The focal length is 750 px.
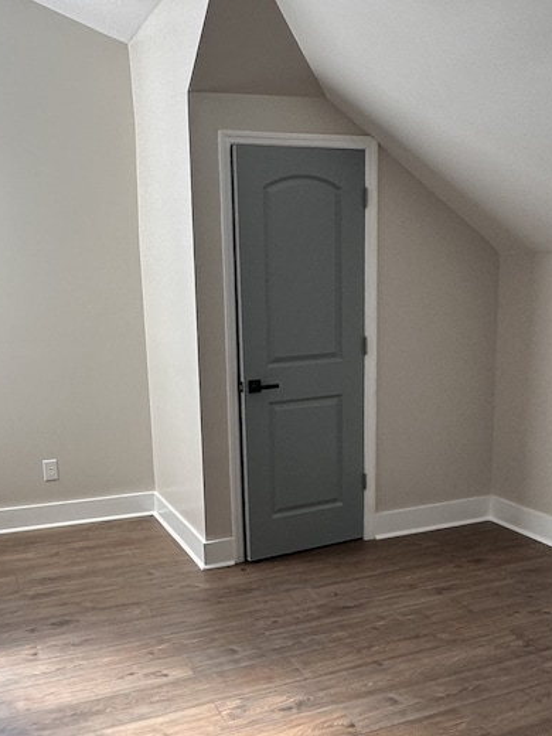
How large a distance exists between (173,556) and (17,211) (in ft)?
6.73

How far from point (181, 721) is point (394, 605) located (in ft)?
3.97

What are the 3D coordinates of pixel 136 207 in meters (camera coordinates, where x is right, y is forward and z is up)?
(-0.80, 4.41, 0.91)

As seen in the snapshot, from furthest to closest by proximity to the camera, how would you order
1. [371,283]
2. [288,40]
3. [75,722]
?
1. [371,283]
2. [288,40]
3. [75,722]

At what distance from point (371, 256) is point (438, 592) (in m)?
1.69

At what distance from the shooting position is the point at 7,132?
4.12m

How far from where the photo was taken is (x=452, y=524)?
4.28 meters

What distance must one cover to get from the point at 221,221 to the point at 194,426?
98 centimetres

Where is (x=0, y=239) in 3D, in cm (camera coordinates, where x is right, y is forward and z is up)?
(-150, 415, 69)

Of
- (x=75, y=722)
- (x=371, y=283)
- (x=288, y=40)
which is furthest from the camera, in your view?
(x=371, y=283)

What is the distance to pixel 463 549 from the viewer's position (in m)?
3.89

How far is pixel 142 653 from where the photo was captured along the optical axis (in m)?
2.82

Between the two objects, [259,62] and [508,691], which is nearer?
[508,691]

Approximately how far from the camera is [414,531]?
13.7 feet

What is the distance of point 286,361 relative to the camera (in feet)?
12.4

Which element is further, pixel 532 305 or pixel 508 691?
pixel 532 305

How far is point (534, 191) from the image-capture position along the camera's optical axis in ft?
11.2

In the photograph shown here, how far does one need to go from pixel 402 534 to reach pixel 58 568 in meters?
1.87

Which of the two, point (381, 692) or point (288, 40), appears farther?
point (288, 40)

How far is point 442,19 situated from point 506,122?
524 mm

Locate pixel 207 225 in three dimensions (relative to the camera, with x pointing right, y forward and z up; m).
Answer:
(-0.32, 3.56, 0.65)

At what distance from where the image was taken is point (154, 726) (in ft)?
7.62

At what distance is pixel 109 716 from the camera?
7.82 ft
